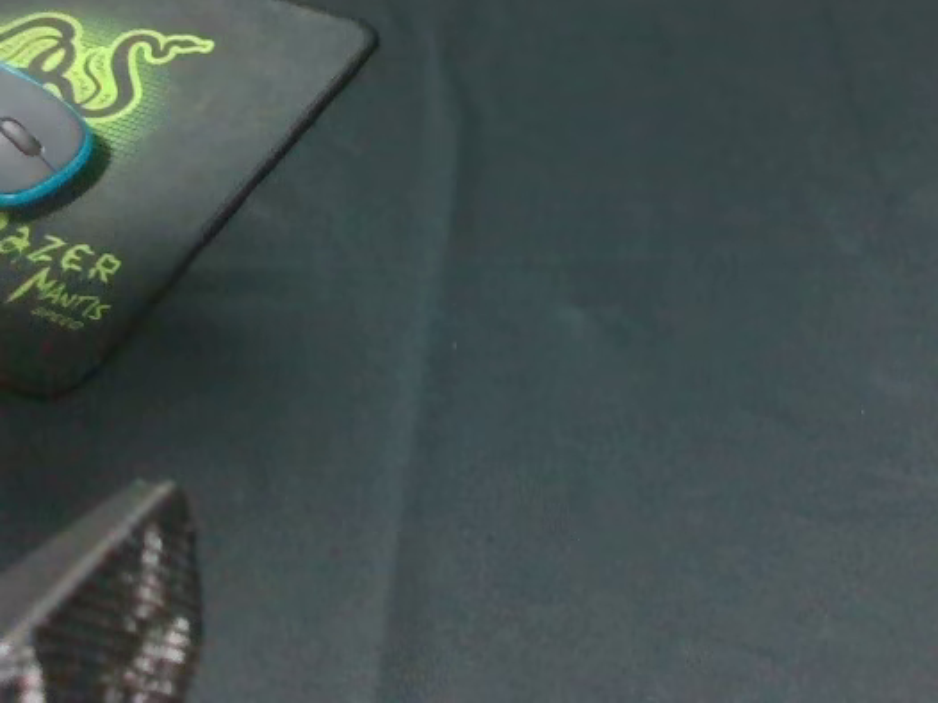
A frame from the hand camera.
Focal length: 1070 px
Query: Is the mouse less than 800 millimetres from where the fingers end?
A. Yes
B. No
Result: A. Yes
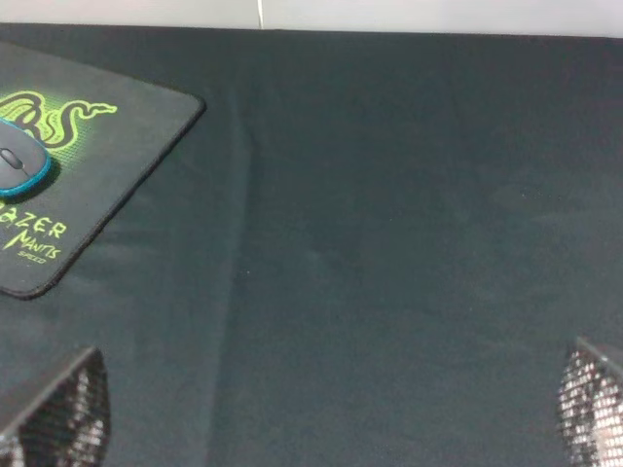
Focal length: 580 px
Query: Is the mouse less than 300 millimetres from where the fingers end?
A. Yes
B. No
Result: B. No
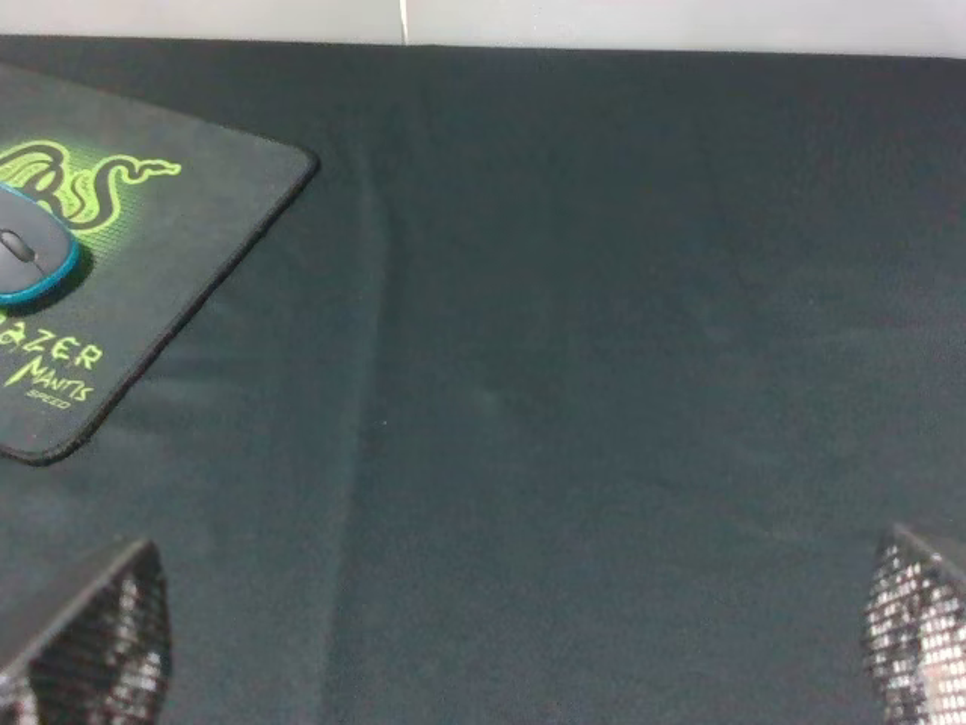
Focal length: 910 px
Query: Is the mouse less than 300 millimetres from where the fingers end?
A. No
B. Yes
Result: A. No
